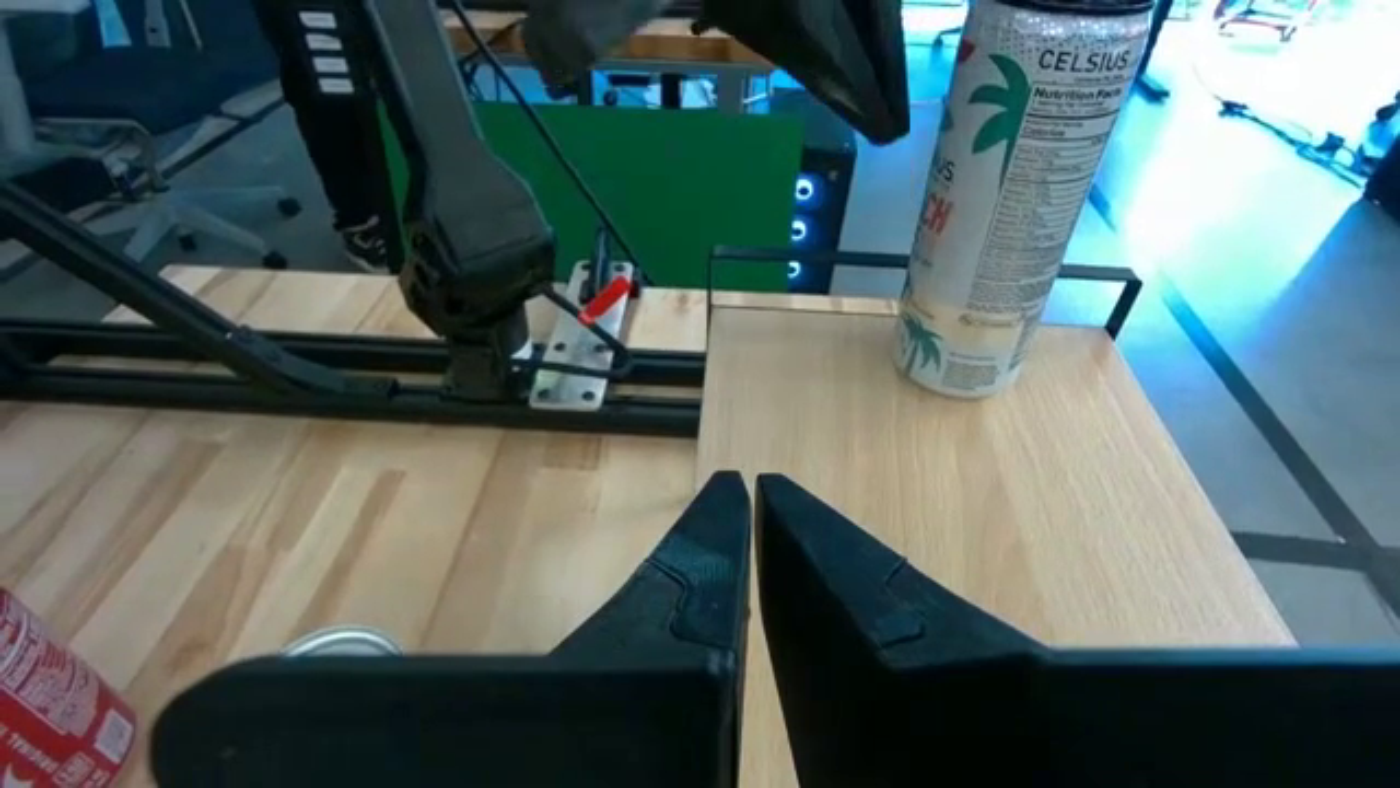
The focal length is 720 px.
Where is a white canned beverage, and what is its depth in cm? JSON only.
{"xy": [1046, 51], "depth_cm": 21.8}
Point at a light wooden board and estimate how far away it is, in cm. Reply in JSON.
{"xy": [1029, 489], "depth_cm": 27.3}
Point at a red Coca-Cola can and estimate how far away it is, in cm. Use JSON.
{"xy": [66, 719], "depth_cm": 29.4}
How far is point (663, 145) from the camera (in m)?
1.368
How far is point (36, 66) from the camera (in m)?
1.925
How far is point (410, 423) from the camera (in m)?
0.508
